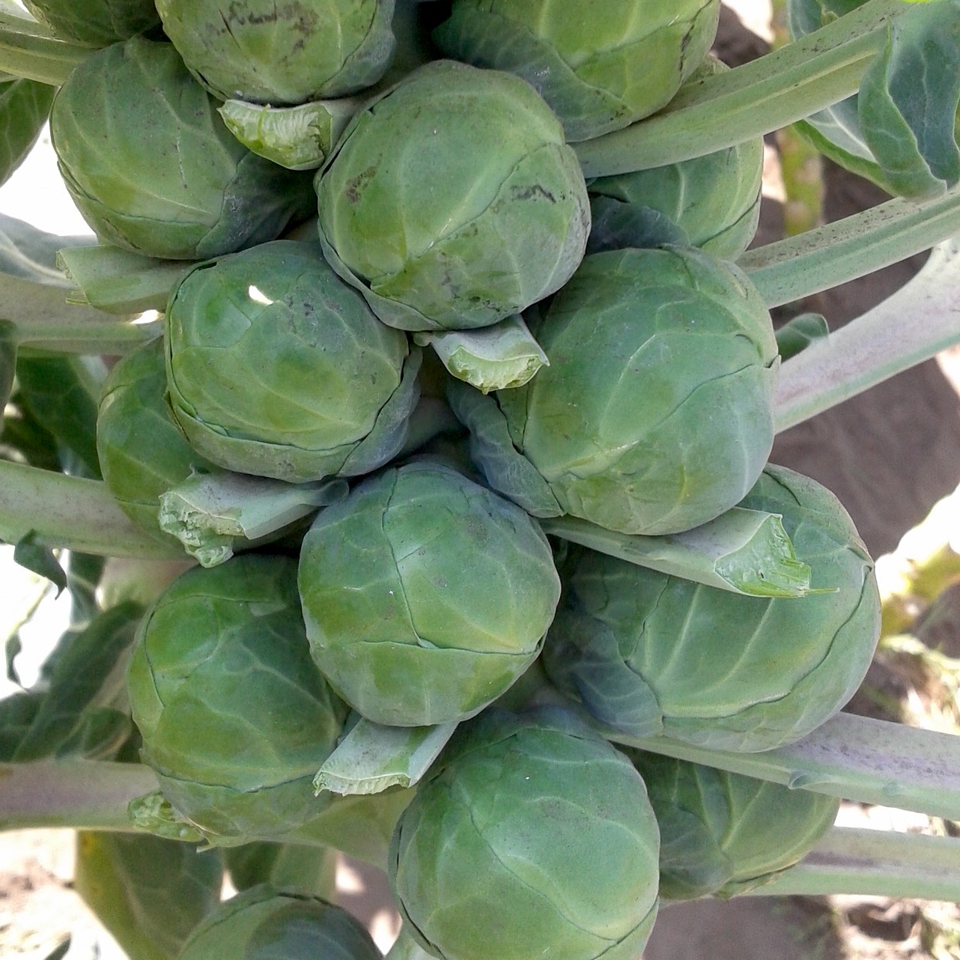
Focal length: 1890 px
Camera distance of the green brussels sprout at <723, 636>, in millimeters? Looks like 272 mm.
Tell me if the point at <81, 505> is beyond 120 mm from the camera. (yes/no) yes
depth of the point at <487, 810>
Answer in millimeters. About 263 mm.
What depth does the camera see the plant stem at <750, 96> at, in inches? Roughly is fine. Looks like 10 in.
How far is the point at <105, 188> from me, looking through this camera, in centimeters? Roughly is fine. The camera is 26 cm from the point at <105, 188>.
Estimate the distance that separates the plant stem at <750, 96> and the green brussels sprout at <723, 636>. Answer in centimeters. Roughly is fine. Looks like 8 cm.
